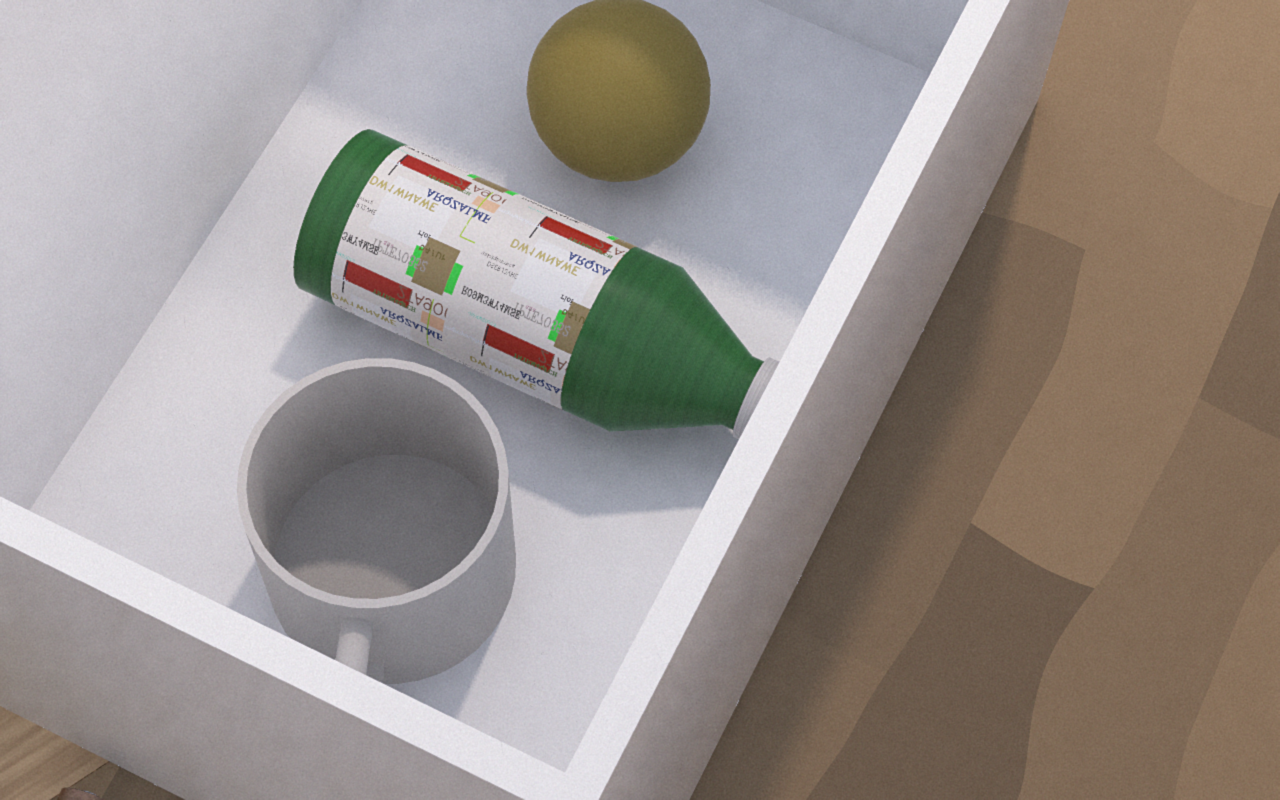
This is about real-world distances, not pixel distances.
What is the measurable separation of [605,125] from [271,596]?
201 mm

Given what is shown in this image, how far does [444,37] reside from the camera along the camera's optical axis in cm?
91.9

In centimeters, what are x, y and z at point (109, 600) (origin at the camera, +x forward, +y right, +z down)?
(59.9, -13.2, 5.0)

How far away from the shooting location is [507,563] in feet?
2.608

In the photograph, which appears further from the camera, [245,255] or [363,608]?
[245,255]

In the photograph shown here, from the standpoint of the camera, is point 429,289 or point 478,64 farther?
point 478,64

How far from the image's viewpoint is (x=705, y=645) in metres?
0.648

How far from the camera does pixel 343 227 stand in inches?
32.24

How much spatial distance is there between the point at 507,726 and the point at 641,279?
0.514ft

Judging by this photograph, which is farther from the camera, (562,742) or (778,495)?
(562,742)

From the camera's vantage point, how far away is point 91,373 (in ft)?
2.739

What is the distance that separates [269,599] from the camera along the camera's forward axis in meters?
0.823

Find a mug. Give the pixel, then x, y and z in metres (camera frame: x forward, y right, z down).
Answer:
(381, 517), at (0.832, -0.090, 0.041)

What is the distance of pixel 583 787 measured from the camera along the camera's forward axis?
57.5 centimetres

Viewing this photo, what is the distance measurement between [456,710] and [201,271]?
0.193 m

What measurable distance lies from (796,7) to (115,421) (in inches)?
11.82

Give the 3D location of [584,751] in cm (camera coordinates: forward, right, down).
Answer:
(57.9, -1.3, 8.5)

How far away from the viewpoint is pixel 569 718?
0.807 meters
